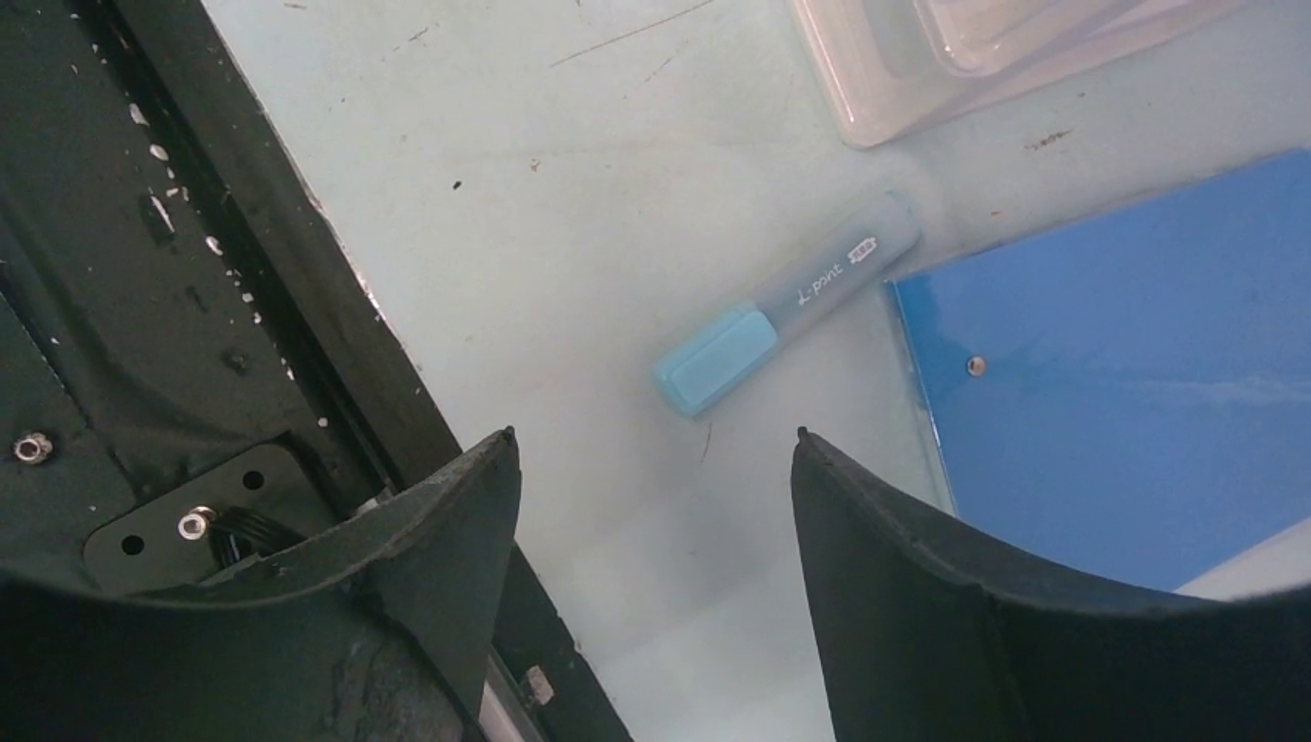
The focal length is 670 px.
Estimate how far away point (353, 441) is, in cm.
23.0
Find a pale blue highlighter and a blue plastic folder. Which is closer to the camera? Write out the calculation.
Pale blue highlighter: at (698, 371), depth ≈ 23.4 cm
Blue plastic folder: at (1126, 425), depth ≈ 26.9 cm
Comparison: 23.4 < 26.9
Closer: pale blue highlighter
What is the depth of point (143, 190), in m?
0.21
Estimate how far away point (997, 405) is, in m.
0.25
